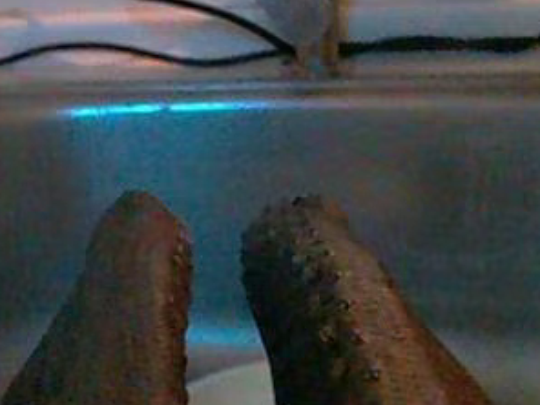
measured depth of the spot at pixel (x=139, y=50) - 50.1 cm
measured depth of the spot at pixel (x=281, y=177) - 44.6 cm
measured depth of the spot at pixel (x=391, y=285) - 8.1 cm
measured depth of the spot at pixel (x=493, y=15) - 49.9 cm
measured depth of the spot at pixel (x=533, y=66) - 47.1 cm
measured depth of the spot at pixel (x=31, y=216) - 43.7 cm
